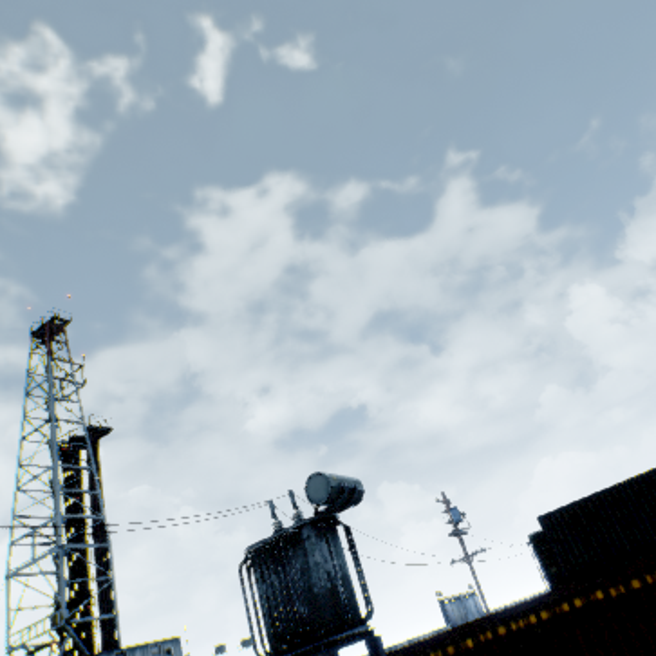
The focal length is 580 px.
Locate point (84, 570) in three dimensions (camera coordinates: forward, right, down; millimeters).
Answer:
(44892, -18015, 18356)

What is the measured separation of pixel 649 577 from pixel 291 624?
855cm

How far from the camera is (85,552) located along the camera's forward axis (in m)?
45.4

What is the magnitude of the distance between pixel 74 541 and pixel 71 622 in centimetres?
872

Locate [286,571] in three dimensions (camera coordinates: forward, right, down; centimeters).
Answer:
(1512, -100, 639)

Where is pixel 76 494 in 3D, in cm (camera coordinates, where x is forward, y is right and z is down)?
(4804, -1986, 1356)

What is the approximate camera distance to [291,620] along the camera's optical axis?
45.9 feet

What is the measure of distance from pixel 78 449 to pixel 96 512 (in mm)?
7577

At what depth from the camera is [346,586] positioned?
14501 mm

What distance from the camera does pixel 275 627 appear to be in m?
14.8

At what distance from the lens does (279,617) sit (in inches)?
561

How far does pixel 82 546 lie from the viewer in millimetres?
41329

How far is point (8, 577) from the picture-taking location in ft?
138

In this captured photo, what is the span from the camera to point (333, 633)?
13.9 meters

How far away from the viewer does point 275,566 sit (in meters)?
15.3
